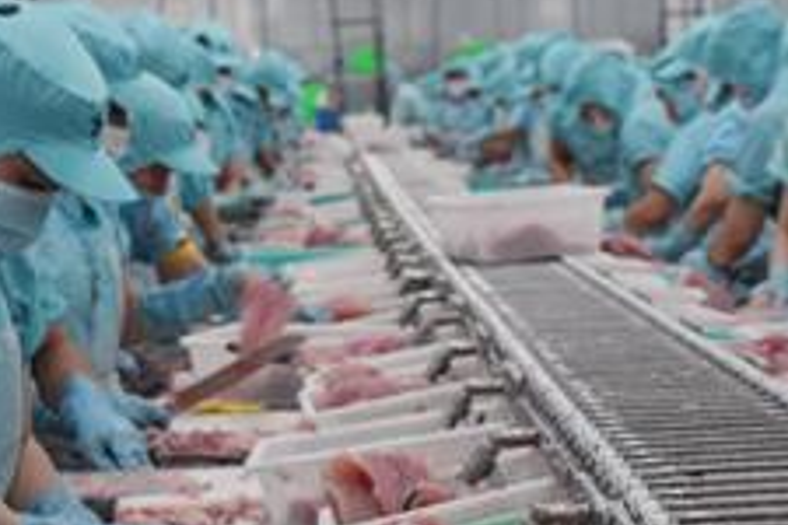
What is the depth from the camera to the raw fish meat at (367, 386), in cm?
546.9
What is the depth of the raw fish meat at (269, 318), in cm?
732.4
